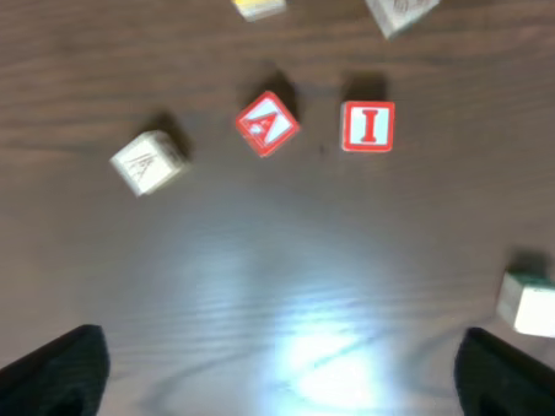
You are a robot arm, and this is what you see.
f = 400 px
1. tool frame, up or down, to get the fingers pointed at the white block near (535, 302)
Move the gripper down.
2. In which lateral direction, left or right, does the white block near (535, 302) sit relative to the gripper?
The white block near (535, 302)? right.
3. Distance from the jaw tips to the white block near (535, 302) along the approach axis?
Estimated 13.4 centimeters.
